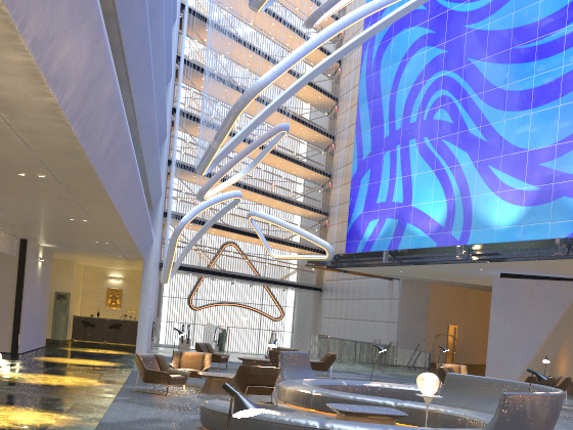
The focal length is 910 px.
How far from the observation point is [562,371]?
138 feet

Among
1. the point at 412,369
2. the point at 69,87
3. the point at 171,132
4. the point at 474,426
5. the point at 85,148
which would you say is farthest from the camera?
the point at 171,132

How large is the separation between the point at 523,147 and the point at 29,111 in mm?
25943

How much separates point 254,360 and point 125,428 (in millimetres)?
15163

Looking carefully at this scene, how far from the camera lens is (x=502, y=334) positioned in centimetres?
3483

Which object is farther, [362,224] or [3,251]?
[362,224]

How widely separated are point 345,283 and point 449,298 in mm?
8788

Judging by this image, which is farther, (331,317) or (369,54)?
(331,317)

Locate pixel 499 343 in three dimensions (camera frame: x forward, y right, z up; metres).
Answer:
(34.81, 8.06, -4.89)

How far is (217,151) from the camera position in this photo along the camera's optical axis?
27.5 metres

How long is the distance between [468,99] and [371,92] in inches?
304

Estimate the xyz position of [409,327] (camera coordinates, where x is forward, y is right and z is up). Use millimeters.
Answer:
(47682, 6423, -5870)

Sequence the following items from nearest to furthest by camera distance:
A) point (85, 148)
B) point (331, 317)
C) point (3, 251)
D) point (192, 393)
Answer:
point (85, 148) → point (192, 393) → point (3, 251) → point (331, 317)

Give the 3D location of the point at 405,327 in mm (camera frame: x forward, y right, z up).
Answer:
(47646, 6208, -5866)

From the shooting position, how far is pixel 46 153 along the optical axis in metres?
10.8

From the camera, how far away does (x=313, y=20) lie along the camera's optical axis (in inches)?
913

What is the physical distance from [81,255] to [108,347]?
397 centimetres

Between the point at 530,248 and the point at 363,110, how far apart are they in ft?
52.8

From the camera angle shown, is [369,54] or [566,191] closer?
[566,191]

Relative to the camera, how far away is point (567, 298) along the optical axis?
34.1m

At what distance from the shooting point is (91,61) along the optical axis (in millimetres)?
8499

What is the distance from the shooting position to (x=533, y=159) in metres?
31.6

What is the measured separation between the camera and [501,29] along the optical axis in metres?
34.3
